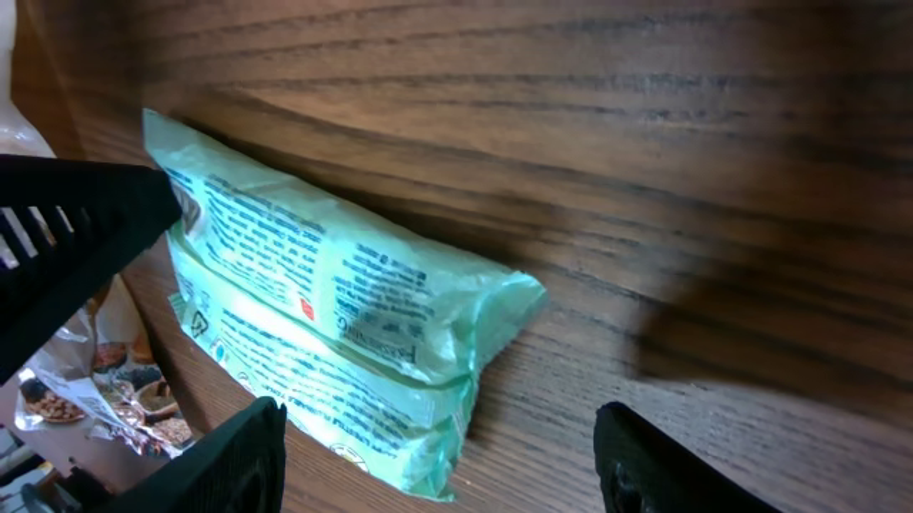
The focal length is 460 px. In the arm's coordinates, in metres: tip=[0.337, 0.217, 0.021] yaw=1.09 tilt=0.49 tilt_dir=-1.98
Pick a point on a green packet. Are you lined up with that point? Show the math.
Green packet: pixel (357, 318)
Spot straight below the gripper: (472, 393)
Offset right in the picture ≈ -0.030 m
Offset up in the picture ≈ 0.012 m
Picture right, in the arm's axes = (cos(yaw), sin(yaw)) = (cos(1.09), sin(1.09)) = (0.462, 0.887)
Picture up, in the arm's axes = (-sin(yaw), cos(yaw)) = (-0.887, 0.462)
Move = offset right × picture right + offset up × picture up = -0.030 × (0.462, 0.887) + 0.012 × (-0.887, 0.462) = (-0.025, -0.021) m
New position = tip + move = (0.337, 0.217) + (-0.025, -0.021) = (0.312, 0.196) m
Length of the move = √((-0.025)² + (-0.021)²) = 0.033 m
Lined up (within 0.02 m)? 0.033 ≥ 0.02, so no
